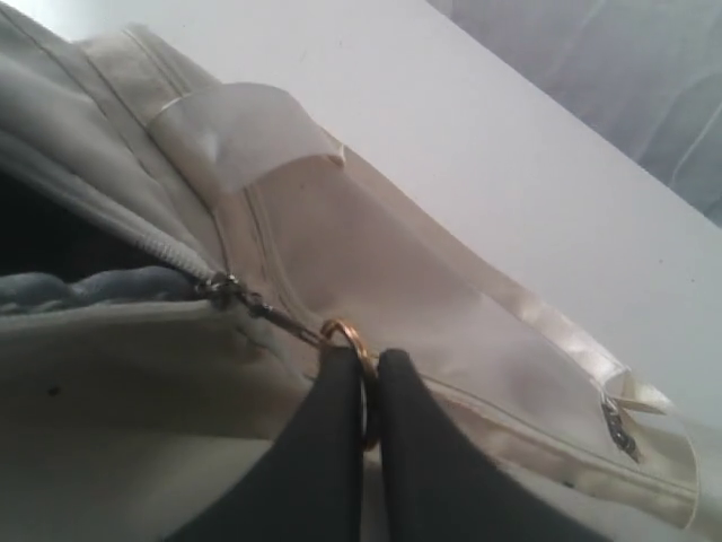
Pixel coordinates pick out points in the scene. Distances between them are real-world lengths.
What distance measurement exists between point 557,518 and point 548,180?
42.2 cm

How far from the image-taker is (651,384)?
36.0 cm

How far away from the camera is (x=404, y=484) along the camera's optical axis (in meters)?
0.071

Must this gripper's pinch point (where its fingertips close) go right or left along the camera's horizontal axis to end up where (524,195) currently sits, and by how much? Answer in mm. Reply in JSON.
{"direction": "right", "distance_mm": 128}

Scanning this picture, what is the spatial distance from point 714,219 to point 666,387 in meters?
0.218

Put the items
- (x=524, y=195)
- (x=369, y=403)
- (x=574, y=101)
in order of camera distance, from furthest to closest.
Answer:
(x=574, y=101)
(x=524, y=195)
(x=369, y=403)

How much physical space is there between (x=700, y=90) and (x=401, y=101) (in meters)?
0.244

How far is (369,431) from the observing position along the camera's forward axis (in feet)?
0.347

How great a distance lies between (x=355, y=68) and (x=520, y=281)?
0.256m

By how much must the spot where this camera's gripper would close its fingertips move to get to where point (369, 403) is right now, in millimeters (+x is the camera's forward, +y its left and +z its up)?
(-16, 0, 5)

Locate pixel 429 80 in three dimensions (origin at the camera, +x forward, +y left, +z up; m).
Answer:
(0.514, -0.064, 0.153)

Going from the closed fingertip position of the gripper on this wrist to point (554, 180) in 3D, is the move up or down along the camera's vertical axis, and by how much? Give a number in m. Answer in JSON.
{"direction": "up", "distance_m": 0.088}

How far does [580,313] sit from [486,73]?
0.250 m

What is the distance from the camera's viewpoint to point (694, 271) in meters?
0.411

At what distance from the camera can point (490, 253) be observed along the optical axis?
0.413m

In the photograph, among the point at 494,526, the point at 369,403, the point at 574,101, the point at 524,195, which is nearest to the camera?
the point at 494,526

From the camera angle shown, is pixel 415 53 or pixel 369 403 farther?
pixel 415 53

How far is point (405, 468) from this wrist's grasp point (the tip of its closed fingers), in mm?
46

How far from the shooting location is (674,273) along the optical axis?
1.340ft

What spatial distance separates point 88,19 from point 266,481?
0.589 meters

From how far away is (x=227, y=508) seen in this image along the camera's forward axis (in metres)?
0.066

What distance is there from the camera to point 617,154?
1.545 feet

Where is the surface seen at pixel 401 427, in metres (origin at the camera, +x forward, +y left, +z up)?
(0.085, -0.006, -0.028)

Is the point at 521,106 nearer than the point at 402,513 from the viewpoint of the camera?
No

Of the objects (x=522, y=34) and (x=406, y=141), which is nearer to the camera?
(x=406, y=141)

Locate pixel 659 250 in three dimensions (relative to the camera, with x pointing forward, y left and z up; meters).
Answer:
(0.419, -0.223, -0.002)

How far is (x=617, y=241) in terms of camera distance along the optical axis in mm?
422
